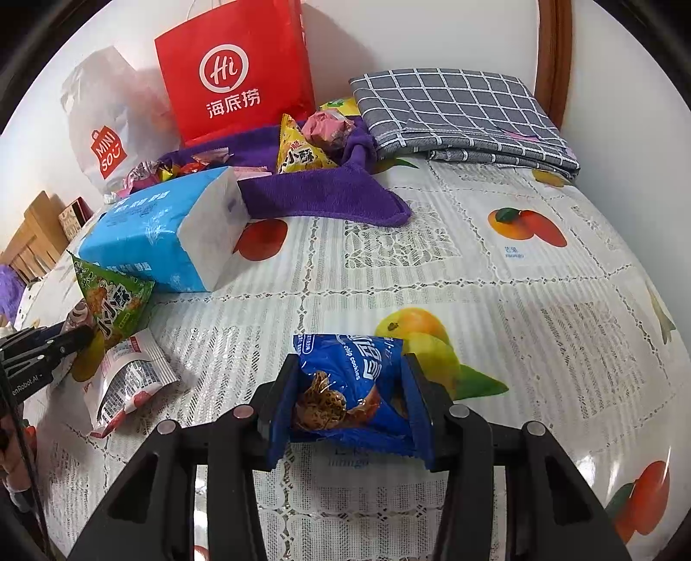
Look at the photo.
[request] How far from the camera would you say the point at 259,417 is (meters)? A rough figure will do.
[reply] 0.07
[request] What's the depth to the point at 464,398 (meters)? A rough figure will do.
[reply] 0.11
[request] how about the point at 513,417, is it farther than 0.07 m from the camera
Write 1 for yes and 0 for no.
[reply] 1
